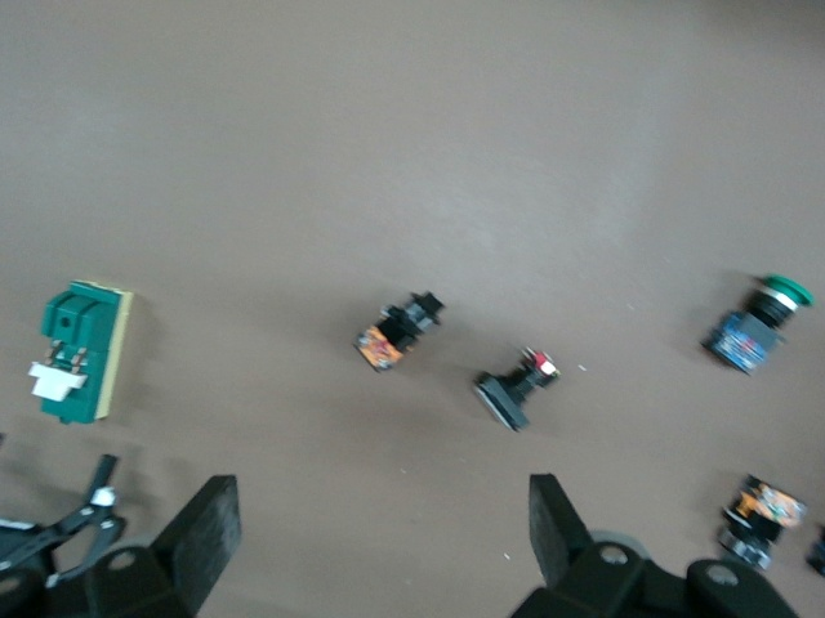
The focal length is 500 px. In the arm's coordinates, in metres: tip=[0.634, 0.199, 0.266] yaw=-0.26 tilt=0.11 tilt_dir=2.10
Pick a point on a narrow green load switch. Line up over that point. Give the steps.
Narrow green load switch: at (84, 318)
Spot straight below the gripper: (425, 366)
Offset right in the picture ≈ -0.278 m
Offset up in the picture ≈ 0.046 m
Picture right, in the arm's axes = (cos(yaw), sin(yaw)) = (cos(-0.26), sin(-0.26)) = (0.966, -0.257)
Picture up, in the arm's axes = (-sin(yaw), cos(yaw)) = (0.257, 0.966)
Move = offset right · picture right + offset up · picture up = -0.278 · (0.966, -0.257) + 0.046 · (0.257, 0.966) = (-0.257, 0.116) m
New position = tip + move = (0.634, 0.199) + (-0.257, 0.116) = (0.377, 0.315) m
Distance to move = √((-0.257)² + 0.116²) = 0.282 m
Lined up to begin with (within 0.02 m)? 0.282 ≥ 0.02, so no
